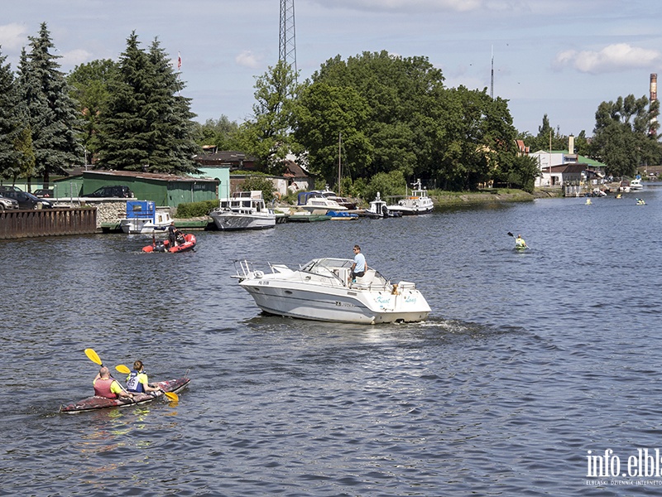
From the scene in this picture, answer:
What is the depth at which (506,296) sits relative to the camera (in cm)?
4249

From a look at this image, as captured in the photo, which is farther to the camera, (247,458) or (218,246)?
(218,246)

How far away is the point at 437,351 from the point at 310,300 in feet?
21.0

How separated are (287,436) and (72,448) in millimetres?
4989

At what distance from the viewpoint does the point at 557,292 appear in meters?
44.3

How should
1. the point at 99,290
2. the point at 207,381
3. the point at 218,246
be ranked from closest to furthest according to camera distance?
the point at 207,381 < the point at 99,290 < the point at 218,246

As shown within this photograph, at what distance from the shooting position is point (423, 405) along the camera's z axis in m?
23.6

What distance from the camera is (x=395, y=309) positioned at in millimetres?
33122

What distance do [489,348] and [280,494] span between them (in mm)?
14424

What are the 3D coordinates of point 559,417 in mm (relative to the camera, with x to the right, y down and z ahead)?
(5848, 4304, 22394)

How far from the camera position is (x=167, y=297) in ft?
141

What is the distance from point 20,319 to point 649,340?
24.9m

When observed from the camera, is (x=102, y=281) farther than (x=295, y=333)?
Yes

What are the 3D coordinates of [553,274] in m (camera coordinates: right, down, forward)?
(13.26, 1.56, 52.29)

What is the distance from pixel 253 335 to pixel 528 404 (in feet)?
39.8

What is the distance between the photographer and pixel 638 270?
54.4m

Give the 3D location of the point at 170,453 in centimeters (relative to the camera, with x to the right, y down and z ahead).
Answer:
(-364, 466, 2009)

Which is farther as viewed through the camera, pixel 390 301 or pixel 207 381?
pixel 390 301

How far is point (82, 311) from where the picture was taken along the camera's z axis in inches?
1529

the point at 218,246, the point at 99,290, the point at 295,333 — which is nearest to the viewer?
the point at 295,333

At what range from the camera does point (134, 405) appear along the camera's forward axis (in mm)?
23603

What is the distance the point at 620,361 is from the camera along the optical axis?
28369 millimetres

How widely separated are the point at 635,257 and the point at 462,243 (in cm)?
1528
